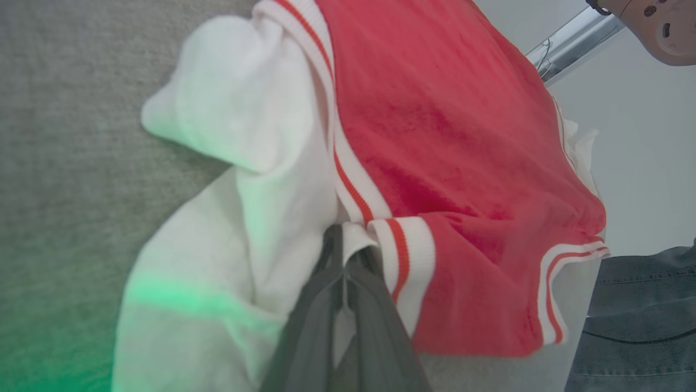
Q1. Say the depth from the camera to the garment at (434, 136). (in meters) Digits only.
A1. 0.126

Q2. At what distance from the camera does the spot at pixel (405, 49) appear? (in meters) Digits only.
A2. 0.131

